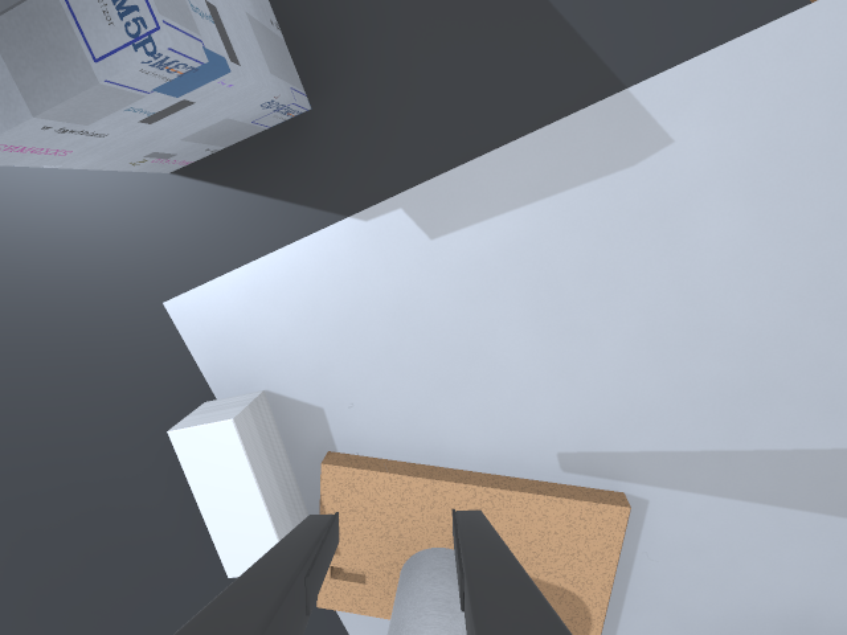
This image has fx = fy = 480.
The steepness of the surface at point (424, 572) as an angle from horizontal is 90°.
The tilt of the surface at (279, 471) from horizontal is 90°.
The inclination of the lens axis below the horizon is 73°.
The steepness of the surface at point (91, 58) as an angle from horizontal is 0°.
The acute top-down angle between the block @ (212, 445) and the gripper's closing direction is 77°.
